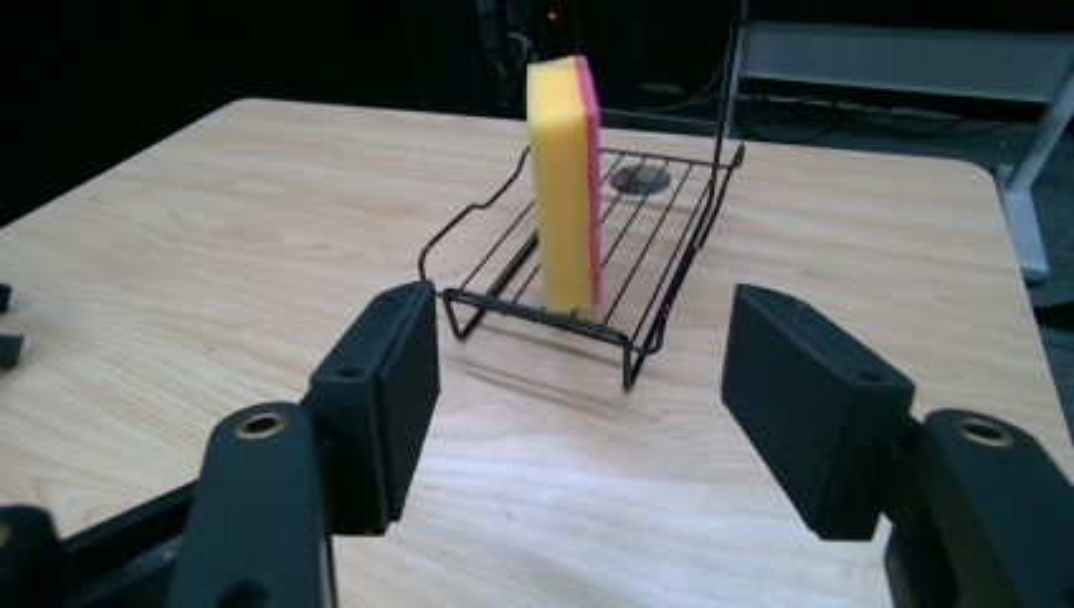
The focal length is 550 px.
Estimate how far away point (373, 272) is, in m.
0.401
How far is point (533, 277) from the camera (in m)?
0.378
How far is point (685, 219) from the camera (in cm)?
40.8
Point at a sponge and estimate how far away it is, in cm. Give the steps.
Location: (561, 97)
Endpoints: (536, 184), (600, 183)
Apparent span = sqrt((600 - 536)**2 + (184 - 183)**2) = 64 px
Real span ~ 2.8 cm
Distance = focal length * real span / apparent span = 550 * 2.8 / 64 = 24.1 cm
